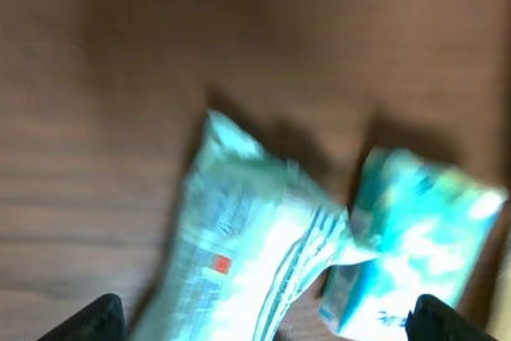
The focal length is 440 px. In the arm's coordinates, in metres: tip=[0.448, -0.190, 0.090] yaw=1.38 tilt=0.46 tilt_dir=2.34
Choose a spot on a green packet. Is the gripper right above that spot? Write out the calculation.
Green packet: pixel (264, 234)
Where the gripper would land: (216, 253)
Offset right in the image ~ 0.015 m
Offset up in the image ~ 0.007 m
Image right, in the arm's axes = (cos(yaw), sin(yaw)) = (cos(1.38), sin(1.38)) = (0.190, 0.982)
Image up, in the arm's axes = (-sin(yaw), cos(yaw)) = (-0.982, 0.190)
Move = offset right * image right + offset up * image up = 0.015 * (0.190, 0.982) + 0.007 * (-0.982, 0.190) = (-0.004, 0.016) m
Target = tip + move = (0.448, -0.190) + (-0.004, 0.016) = (0.444, -0.174) m
Length of the move = sqrt((-0.004)**2 + 0.016**2) = 0.016 m
Lined up (within 0.02 m)? 0.016 < 0.02, so yes
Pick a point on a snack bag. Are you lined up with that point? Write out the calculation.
Snack bag: pixel (425, 212)
Where the gripper would land: (216, 253)
Offset right in the image ~ 0.078 m
Offset up in the image ~ 0.012 m
Image right, in the arm's axes = (cos(yaw), sin(yaw)) = (cos(1.38), sin(1.38)) = (0.190, 0.982)
Image up, in the arm's axes = (-sin(yaw), cos(yaw)) = (-0.982, 0.190)
Move = offset right * image right + offset up * image up = 0.078 * (0.190, 0.982) + 0.012 * (-0.982, 0.190) = (0.003, 0.079) m
Target = tip + move = (0.448, -0.190) + (0.003, 0.079) = (0.451, -0.111) m
Length of the move = sqrt(0.003**2 + 0.079**2) = 0.079 m
Lined up (within 0.02 m)? 0.079 >= 0.02, so no
